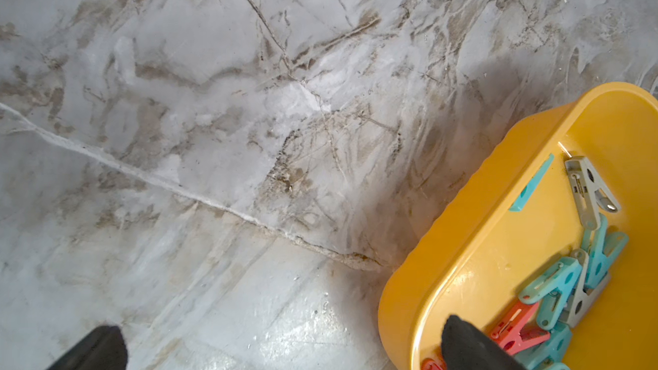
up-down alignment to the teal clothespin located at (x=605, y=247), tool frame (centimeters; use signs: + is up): -10.7
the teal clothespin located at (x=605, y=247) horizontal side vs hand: right
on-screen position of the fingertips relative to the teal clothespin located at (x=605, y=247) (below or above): below
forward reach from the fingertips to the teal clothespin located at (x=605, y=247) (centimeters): 15.0
